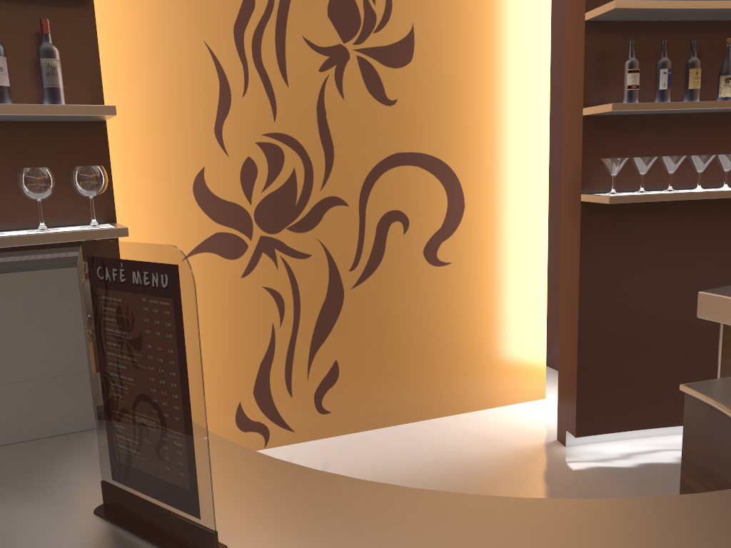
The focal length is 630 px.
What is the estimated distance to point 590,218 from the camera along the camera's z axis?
3228 millimetres

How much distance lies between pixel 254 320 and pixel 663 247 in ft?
7.30

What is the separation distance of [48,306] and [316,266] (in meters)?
2.41

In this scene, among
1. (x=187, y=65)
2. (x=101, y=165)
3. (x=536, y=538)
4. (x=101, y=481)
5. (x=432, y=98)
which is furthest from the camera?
(x=432, y=98)

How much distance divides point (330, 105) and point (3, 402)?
260cm

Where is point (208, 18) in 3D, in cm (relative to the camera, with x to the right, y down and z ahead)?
(-79, -129, 320)

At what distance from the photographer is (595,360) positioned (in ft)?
11.0

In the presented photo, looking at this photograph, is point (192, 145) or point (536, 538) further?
point (192, 145)

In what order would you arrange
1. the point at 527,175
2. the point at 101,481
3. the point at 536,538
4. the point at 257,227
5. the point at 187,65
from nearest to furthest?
the point at 536,538, the point at 101,481, the point at 187,65, the point at 257,227, the point at 527,175

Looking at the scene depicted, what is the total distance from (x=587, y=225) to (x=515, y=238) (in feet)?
2.56

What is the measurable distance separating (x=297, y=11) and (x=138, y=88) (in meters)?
0.92

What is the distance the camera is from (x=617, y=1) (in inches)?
110

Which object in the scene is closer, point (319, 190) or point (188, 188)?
point (188, 188)

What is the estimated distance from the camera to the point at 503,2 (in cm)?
372

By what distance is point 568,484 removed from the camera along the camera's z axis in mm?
3132

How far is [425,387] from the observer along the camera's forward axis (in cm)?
394

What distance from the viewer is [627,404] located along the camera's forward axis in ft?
11.3

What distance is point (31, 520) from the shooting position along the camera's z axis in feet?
3.09

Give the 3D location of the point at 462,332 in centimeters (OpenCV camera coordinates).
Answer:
(61, 36, 396)

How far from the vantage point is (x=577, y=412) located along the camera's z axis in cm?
340

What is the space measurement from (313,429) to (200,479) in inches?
117

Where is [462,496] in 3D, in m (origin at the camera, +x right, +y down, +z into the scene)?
(0.15, 0.34, 0.96)

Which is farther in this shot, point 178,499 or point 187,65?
point 187,65
